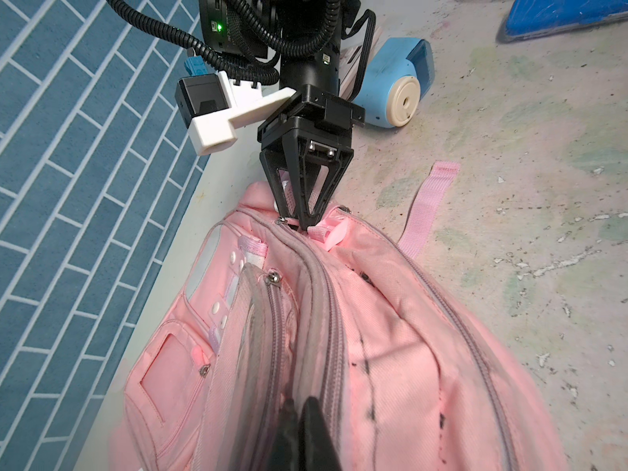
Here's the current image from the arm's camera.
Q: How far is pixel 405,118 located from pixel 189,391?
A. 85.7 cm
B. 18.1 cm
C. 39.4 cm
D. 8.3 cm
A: C. 39.4 cm
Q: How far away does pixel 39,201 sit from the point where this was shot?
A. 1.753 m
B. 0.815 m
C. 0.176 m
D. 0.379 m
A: D. 0.379 m
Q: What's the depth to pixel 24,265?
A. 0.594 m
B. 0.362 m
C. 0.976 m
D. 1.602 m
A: B. 0.362 m
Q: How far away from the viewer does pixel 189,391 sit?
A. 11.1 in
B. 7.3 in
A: A. 11.1 in
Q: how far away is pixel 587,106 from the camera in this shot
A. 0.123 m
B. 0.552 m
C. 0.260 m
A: C. 0.260 m
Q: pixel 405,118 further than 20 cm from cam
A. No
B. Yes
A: B. Yes
